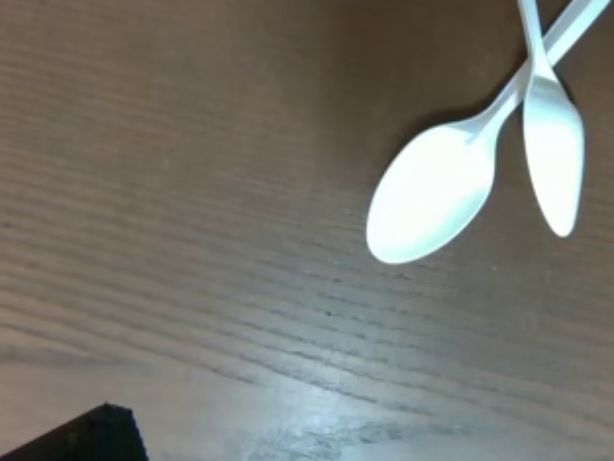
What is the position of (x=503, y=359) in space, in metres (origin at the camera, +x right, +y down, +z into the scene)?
(0.079, 0.053, 0.249)

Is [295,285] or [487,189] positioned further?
[295,285]

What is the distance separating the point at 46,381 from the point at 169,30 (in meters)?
0.148

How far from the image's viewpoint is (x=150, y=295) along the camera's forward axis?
0.887 feet

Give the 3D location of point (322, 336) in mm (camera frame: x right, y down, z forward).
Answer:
(7, 42, 260)

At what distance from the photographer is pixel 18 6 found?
0.270 meters

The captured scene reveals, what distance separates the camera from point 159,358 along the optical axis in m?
0.272

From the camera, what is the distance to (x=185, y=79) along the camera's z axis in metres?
0.261

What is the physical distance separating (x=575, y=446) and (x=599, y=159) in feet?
0.386

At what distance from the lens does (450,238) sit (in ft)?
0.772

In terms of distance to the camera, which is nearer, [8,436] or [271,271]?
[271,271]

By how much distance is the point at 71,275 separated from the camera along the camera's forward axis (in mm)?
275

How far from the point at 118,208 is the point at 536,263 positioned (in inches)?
6.58

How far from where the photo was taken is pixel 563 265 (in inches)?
9.52

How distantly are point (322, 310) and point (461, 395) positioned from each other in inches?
2.59

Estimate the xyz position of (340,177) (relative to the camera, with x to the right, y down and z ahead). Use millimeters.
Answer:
(14, -21, 254)

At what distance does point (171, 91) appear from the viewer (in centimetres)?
26.3

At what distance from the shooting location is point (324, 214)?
256 millimetres

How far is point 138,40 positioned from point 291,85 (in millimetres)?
62

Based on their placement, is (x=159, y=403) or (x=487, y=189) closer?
(x=487, y=189)

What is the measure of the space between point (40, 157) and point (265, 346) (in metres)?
0.115
